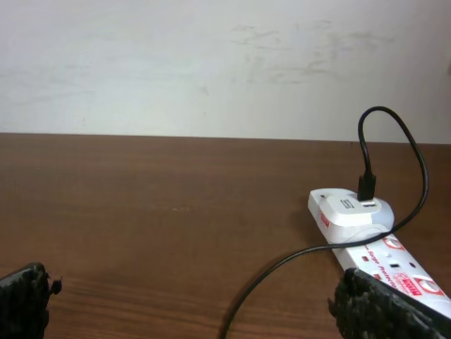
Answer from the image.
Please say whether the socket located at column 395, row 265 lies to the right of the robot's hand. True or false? true
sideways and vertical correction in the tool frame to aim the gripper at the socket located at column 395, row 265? 18.8 cm right / 13.2 cm down
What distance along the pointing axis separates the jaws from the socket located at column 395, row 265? 15.3 cm
